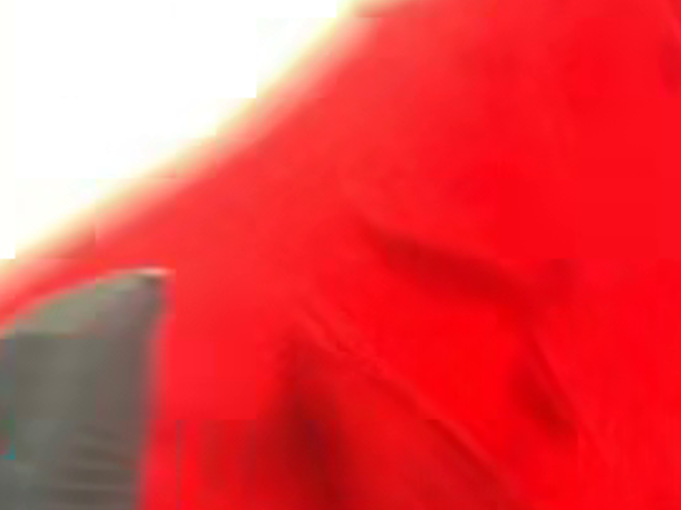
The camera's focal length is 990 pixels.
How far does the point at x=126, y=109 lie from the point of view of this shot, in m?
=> 0.252
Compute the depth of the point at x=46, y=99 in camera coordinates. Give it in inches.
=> 9.9
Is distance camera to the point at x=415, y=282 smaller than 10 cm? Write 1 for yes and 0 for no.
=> 0
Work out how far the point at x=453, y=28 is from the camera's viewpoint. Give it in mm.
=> 296
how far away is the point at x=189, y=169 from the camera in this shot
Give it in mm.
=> 237
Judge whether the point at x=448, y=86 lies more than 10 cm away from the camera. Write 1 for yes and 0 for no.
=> 1
